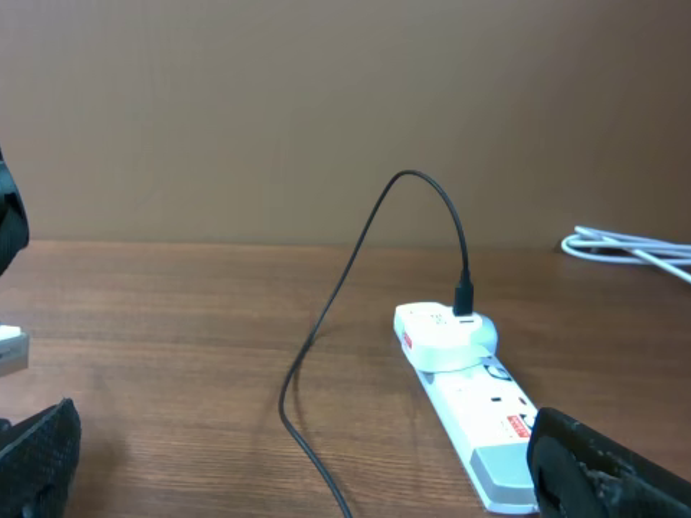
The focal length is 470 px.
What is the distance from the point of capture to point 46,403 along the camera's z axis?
0.346 metres

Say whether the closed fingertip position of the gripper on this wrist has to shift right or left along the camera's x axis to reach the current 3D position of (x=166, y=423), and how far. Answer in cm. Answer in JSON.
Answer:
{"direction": "left", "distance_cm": 12.5}

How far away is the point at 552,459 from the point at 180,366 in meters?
0.362

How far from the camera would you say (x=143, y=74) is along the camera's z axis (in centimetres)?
54.4

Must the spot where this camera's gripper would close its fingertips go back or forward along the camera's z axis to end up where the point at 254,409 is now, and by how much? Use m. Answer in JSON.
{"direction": "forward", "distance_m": 0.262}

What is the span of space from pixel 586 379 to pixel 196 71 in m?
0.520

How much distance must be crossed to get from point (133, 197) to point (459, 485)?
1.725ft

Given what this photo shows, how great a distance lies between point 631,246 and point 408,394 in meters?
0.414

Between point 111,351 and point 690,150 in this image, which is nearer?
point 111,351

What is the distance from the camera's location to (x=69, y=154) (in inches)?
22.95

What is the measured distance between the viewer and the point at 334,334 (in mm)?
453

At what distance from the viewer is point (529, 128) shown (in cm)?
58.8

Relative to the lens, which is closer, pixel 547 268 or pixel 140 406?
pixel 140 406

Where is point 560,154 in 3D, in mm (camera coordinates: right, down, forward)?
(265, -130, 603)

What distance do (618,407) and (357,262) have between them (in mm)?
314

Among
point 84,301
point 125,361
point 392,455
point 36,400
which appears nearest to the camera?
point 392,455

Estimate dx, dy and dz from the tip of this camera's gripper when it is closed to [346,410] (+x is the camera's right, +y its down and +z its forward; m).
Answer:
(0.008, 0.082, 0.267)

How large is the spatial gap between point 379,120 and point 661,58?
32.1cm

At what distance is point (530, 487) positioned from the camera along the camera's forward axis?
0.925 ft

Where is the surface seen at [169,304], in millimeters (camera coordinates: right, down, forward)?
(-190, 49, 488)

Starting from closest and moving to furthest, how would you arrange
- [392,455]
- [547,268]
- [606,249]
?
[392,455]
[547,268]
[606,249]

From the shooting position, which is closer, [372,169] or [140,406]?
[140,406]

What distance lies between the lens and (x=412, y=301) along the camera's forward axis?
1.700 feet

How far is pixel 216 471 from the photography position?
0.302 metres

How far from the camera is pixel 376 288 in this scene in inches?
21.18

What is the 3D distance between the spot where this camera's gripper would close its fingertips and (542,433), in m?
0.047

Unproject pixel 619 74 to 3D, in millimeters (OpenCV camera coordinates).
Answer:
(314, -213, 563)
